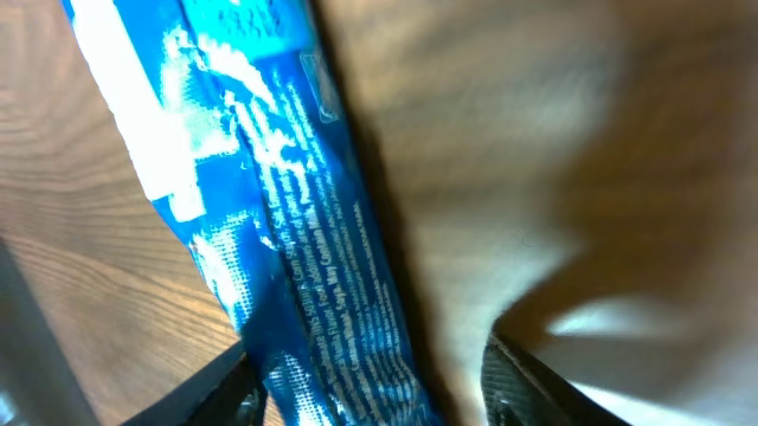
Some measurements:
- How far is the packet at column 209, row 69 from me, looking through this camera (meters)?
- About 0.070 m.
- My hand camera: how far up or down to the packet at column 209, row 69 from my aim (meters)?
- Up: 0.066 m.
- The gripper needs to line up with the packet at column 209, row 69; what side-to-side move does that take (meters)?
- Left: 0.030 m.
